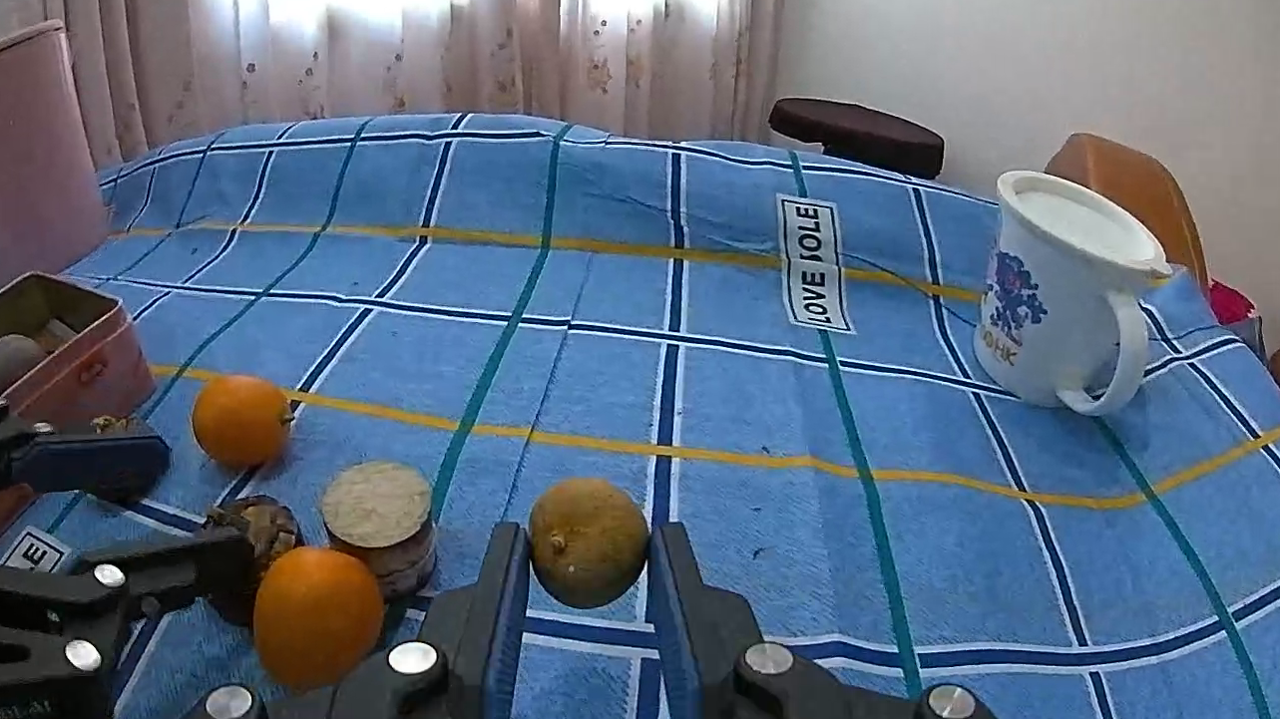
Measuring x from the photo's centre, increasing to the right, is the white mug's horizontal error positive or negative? positive
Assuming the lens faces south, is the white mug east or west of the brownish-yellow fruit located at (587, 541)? west
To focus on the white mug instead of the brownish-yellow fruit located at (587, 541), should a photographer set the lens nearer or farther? farther
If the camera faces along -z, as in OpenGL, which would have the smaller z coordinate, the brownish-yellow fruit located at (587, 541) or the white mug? the white mug
